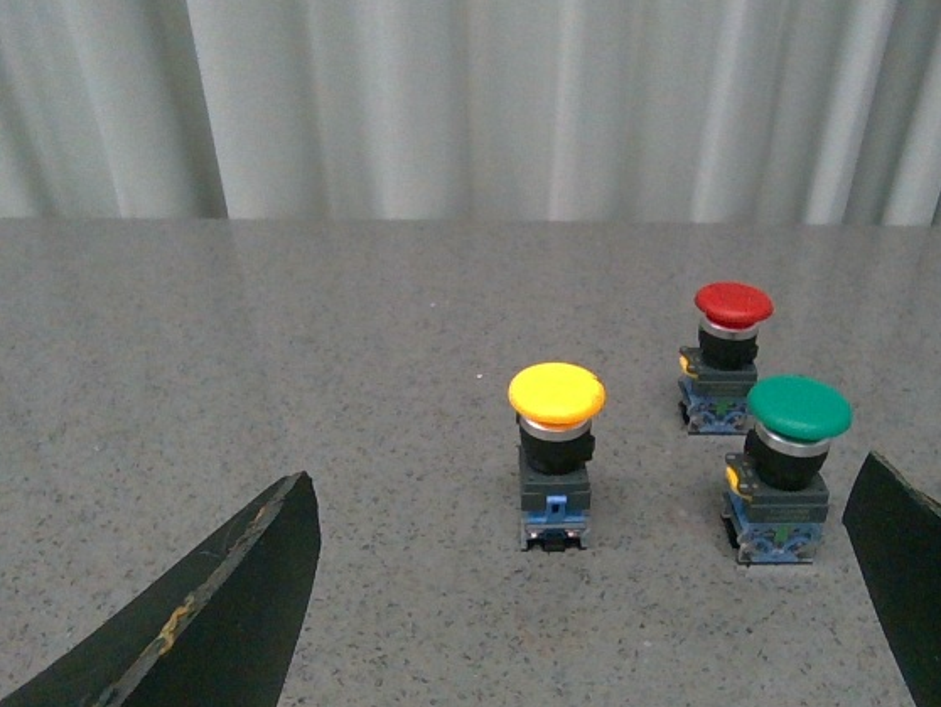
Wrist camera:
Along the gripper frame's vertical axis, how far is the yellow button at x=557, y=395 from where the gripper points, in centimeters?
down: 8.3
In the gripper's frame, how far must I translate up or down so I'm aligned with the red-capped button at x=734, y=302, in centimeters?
down: 8.2
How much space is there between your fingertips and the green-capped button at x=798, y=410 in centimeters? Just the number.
18.7
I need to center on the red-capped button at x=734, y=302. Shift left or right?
right
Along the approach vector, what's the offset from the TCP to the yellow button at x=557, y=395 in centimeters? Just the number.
14.6
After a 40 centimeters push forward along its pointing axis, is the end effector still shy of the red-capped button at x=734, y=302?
nope
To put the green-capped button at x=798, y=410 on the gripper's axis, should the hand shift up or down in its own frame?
down
